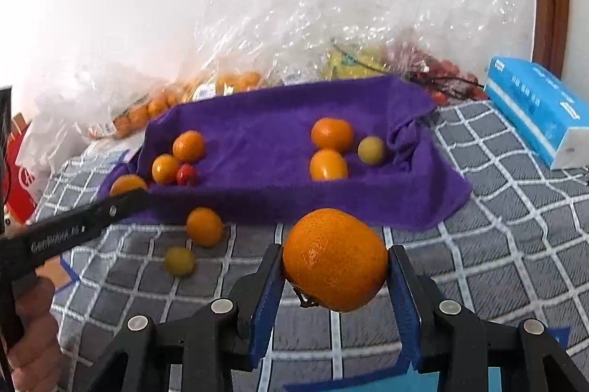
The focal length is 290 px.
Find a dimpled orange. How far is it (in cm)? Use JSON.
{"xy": [335, 258], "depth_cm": 9.7}
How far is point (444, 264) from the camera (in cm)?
17.7
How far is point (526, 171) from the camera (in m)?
0.230
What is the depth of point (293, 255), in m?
0.101
